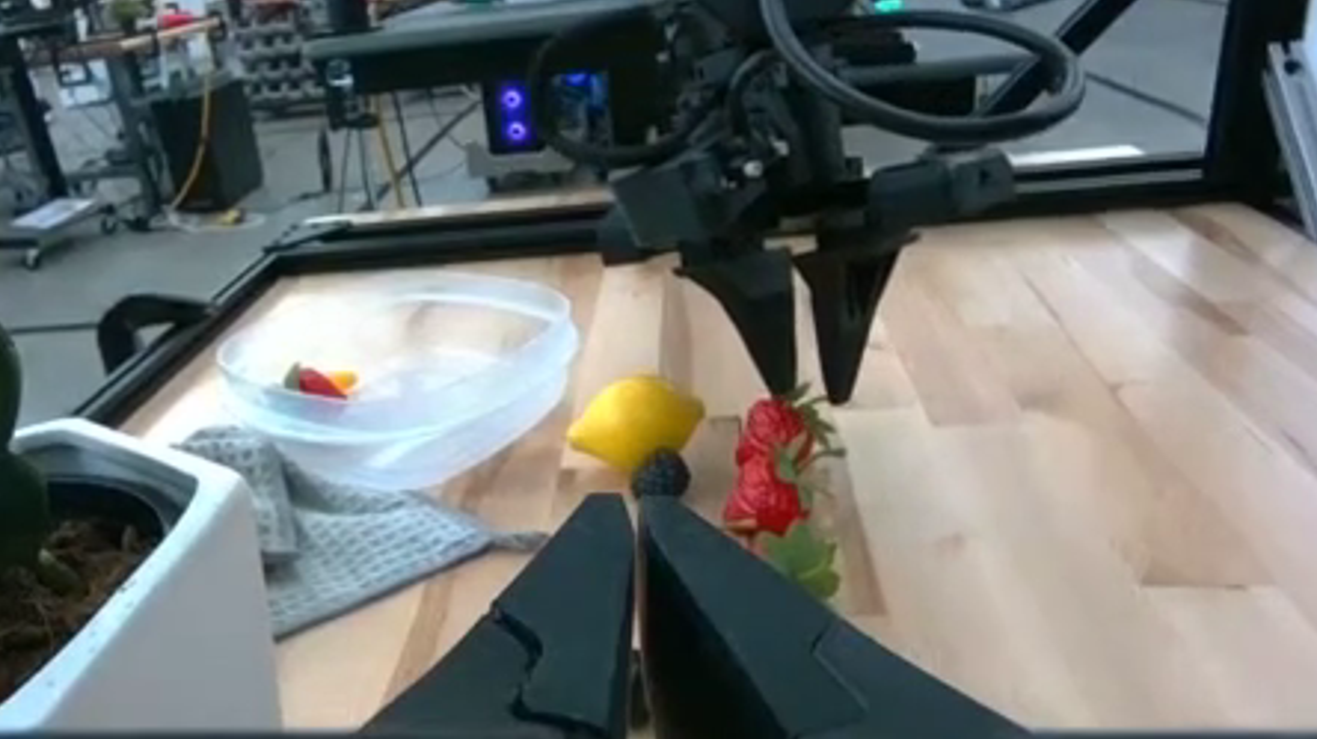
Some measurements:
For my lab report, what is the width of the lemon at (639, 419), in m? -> 0.043 meters
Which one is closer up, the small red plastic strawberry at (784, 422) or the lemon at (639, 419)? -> the small red plastic strawberry
